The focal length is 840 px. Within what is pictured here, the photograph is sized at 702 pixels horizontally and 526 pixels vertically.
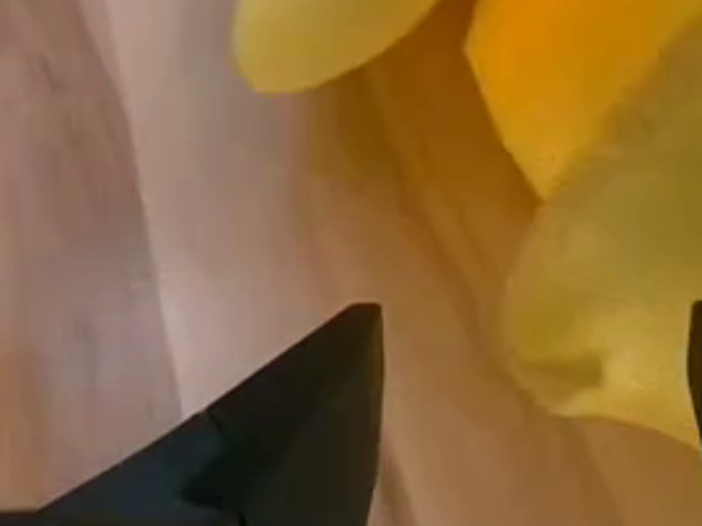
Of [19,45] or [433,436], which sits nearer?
[433,436]

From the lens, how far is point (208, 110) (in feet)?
0.84

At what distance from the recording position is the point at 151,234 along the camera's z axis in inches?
9.13

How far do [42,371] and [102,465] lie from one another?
29 millimetres

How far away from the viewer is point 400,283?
223 mm

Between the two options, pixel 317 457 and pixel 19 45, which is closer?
pixel 317 457

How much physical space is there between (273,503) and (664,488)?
0.15 metres

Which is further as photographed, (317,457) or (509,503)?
(509,503)

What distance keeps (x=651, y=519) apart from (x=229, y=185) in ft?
0.46

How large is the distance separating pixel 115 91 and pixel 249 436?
208 mm

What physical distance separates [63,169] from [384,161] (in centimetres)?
8.9

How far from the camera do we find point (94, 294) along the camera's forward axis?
22.2 centimetres

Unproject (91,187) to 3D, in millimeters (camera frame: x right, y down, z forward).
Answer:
(-70, -21, 240)

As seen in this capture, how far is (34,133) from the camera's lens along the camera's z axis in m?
0.25

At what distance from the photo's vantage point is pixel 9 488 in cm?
19.7

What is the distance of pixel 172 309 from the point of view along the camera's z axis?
0.22 metres

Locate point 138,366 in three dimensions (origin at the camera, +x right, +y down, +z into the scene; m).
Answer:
(-0.050, 0.024, 0.212)

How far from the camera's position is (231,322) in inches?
8.58

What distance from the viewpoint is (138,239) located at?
0.23 m

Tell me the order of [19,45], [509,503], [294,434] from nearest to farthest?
1. [294,434]
2. [509,503]
3. [19,45]

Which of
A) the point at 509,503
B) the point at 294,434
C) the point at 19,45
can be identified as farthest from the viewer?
the point at 19,45

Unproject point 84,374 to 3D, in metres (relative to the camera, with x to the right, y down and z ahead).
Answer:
(-0.062, 0.026, 0.211)

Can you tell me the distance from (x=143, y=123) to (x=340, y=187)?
0.204 ft
